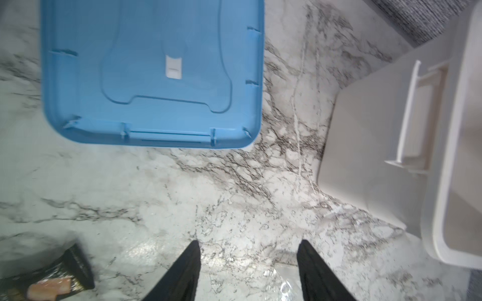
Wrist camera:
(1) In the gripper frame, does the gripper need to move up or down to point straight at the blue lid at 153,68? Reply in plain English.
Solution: For pointing at the blue lid at 153,68, the required vertical shift in the end effector's frame is up.
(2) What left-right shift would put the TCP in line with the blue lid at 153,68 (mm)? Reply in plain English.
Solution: Laterally, the blue lid at 153,68 lies away from the gripper tips by 117 mm left.
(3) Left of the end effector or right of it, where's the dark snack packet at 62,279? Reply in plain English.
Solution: Relative to the gripper, the dark snack packet at 62,279 is on the left.
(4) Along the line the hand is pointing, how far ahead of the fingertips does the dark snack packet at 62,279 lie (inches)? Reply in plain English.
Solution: The axial distance from the jaws to the dark snack packet at 62,279 is 1.7 in.
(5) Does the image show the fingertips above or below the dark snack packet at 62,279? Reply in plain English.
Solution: In the image, the fingertips are above the dark snack packet at 62,279.
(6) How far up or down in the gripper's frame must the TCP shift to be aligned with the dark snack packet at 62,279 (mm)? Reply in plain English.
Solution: The up/down offset of the dark snack packet at 62,279 from the tool axis, in the gripper's frame, is 101 mm down.
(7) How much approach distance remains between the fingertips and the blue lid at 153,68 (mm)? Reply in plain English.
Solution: The blue lid at 153,68 lies ahead of the gripper tips, along the gripper axis, by 177 mm.
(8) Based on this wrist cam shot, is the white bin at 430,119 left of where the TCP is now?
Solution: No
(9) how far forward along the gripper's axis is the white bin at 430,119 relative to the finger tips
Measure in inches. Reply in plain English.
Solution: Only counting the approach direction, the white bin at 430,119 is forward of the fingertip plane by 3.7 in.
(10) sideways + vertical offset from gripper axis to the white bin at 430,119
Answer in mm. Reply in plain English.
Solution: In gripper coordinates, pointing the fingers straight at the white bin at 430,119 calls for a shift of 175 mm right and 44 mm up.
